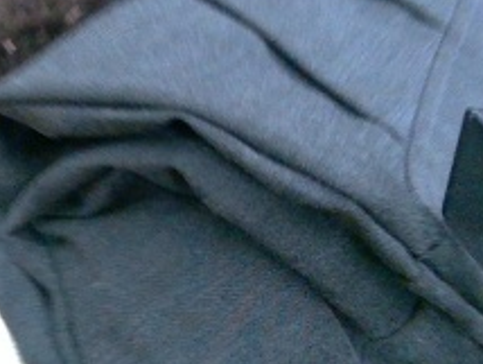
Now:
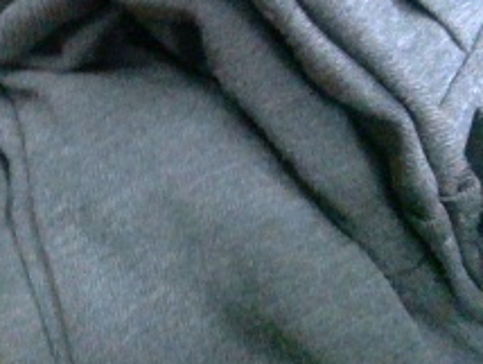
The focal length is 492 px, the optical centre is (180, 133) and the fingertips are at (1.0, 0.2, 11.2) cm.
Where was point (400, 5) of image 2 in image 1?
[344, 116]
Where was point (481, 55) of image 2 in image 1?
[418, 146]
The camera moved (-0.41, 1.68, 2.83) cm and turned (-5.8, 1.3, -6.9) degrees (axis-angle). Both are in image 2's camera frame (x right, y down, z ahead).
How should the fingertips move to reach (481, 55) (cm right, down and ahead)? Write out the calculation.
In image 1: (418, 146)
Lens distortion: small
With the camera's turn undone = (418, 146) rotated by (5.8, -1.3, 6.9) degrees = (404, 124)
Parallax in x = 404 − 481 = -77 px
Pixels from centre = 404 − 180 = 224 px
Depth = (focal length × move right − pixels from centre × move ahead) / parallax = (492 × (-0.41) − 224 × 2.83) / (-77) = (-201.72 − 633.92) / (-77) = -835.64 / (-77) = 10.9 cm
Right of the camera = (x − centre x) × depth / focal length = (481 − 180) × 10.9 / 492 = 6.7 cm
Down from the camera = (y − centre y) × depth / focal length = (55 − 133) × 10.9 / 492 = -1.7 cm
Offset = (right, down, depth) − fingertips = (6.7, -1.7, 10.9) − (1.0, 0.2, 11.2) = (5.7, -1.9, -0.3) cm
Is that point where the fingertips would close? no
